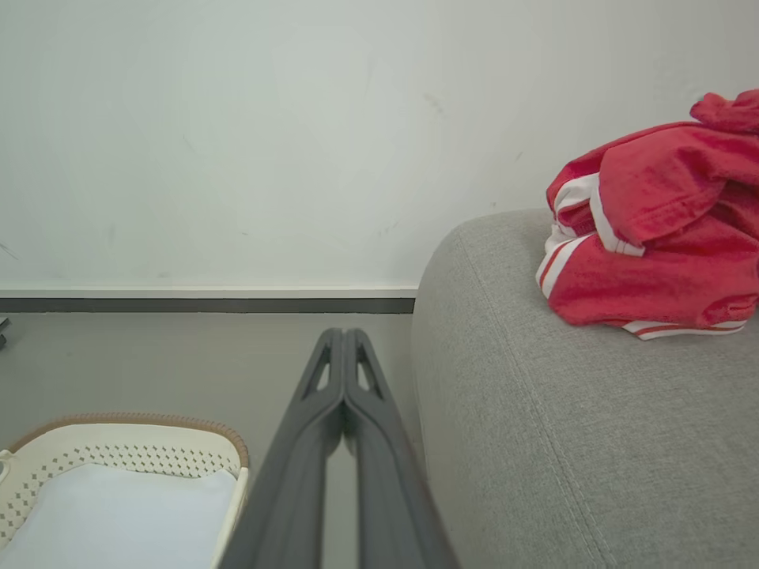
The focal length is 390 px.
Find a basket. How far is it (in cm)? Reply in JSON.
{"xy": [120, 442], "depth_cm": 49.3}
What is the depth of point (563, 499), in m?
0.215
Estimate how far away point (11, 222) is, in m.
0.788
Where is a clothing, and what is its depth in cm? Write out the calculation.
Pixel: (681, 228)
Opposite edges: (690, 121), (707, 332)
Apparent span = sqrt((707 - 690)^2 + (332 - 121)^2) = 212 px
True span: about 13.9 cm
Depth = focal length * true span / apparent span = 390 * 13.9 / 212 = 25.6 cm
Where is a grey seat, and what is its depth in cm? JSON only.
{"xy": [594, 442], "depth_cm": 22.3}
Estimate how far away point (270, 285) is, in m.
0.855
